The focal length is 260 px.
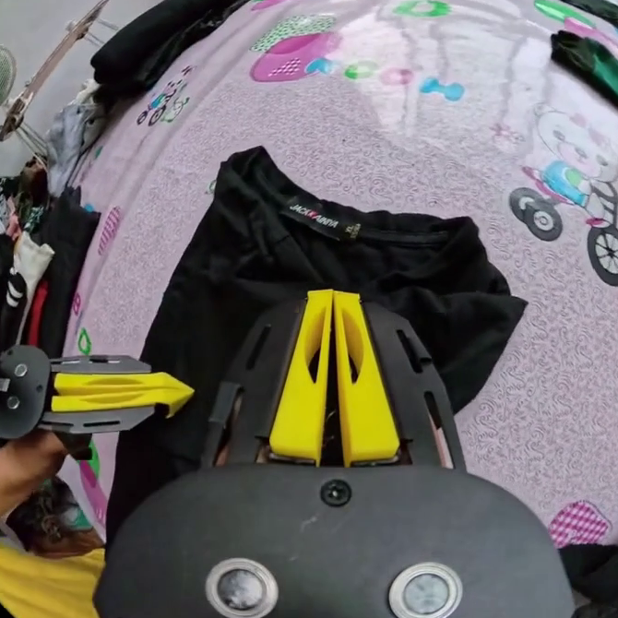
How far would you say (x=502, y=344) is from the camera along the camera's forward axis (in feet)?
0.414

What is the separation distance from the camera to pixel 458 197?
0.530ft

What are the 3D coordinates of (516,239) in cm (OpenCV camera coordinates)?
(14.8, -4.8, 14.3)

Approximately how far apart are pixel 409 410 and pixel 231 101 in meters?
0.395

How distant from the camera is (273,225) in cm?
19.4

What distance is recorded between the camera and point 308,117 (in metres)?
0.222

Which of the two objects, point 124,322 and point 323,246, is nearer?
point 323,246

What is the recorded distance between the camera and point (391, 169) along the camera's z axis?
0.184 m

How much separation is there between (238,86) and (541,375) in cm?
46.8

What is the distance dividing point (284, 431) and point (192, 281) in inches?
7.95

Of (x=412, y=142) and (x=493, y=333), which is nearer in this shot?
(x=493, y=333)

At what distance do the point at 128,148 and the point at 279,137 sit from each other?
0.383m

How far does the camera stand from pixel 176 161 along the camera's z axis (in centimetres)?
29.0

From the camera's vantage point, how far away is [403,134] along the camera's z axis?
183 mm

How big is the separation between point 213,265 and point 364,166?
0.155 metres

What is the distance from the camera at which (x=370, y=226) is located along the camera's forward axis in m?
0.179

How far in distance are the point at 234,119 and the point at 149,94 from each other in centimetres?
40.9

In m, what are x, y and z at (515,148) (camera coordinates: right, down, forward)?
(0.170, -0.132, 0.145)

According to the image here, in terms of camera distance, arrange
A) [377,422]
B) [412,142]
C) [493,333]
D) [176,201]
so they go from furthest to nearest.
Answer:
[176,201] → [412,142] → [493,333] → [377,422]

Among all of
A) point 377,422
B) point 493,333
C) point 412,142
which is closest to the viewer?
point 377,422

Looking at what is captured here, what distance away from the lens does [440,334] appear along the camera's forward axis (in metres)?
0.142

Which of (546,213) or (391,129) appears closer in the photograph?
(546,213)

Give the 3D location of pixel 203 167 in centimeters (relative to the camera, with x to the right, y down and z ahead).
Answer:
(-12.9, -16.4, 26.6)
